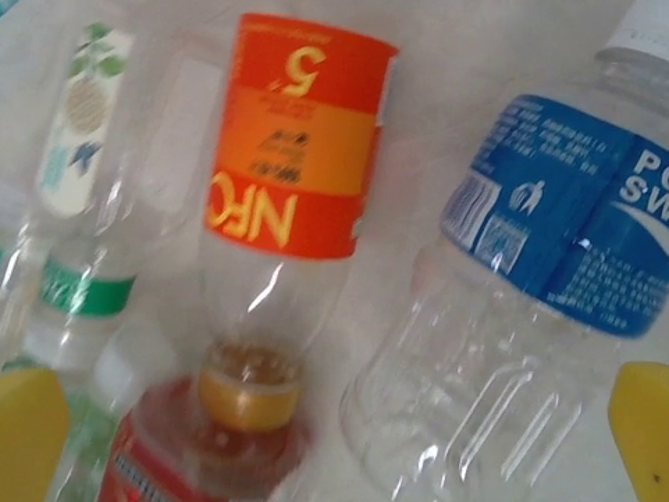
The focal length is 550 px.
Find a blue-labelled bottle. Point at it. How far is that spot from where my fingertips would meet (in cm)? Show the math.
Where the fingertips would meet: at (336, 394), depth ≈ 9.3 cm
Blue-labelled bottle: at (589, 200), depth ≈ 13.1 cm
Ahead = object depth - fingertip depth = 13.1 - 9.3 = 3.8 cm
Right of the fingertips ≈ 6.1 cm
Down from the fingertips ≈ -3.2 cm
Straight-line distance = √(ahead² + right² + down²) = √(3.8² + 6.1² + (-3.2)²) = 7.9 cm
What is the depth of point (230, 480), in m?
0.18
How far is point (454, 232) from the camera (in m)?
0.16
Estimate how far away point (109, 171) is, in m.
0.21
